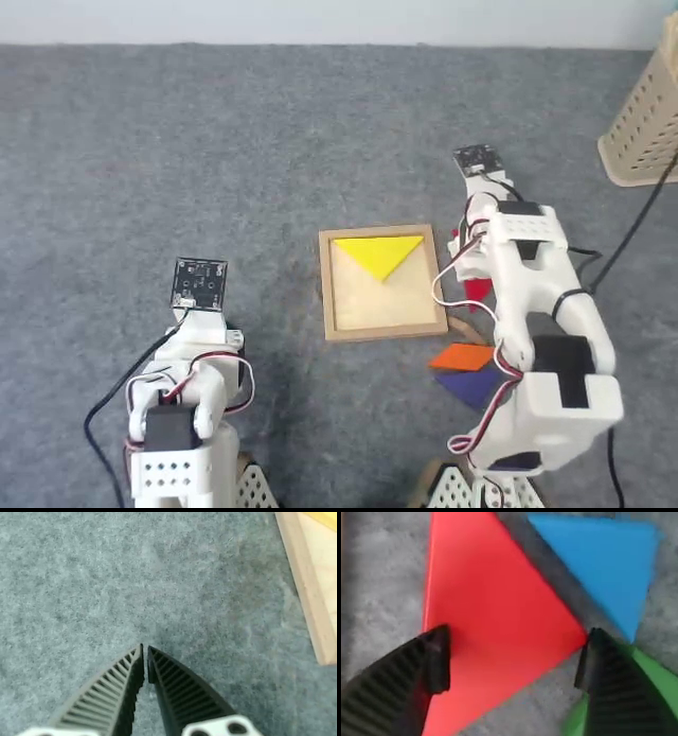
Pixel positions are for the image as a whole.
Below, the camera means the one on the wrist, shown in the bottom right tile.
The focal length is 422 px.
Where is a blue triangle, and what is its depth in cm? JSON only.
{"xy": [601, 560], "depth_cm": 11.2}
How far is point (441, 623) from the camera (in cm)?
12.1
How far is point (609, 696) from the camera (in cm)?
9.4
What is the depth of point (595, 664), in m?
0.11
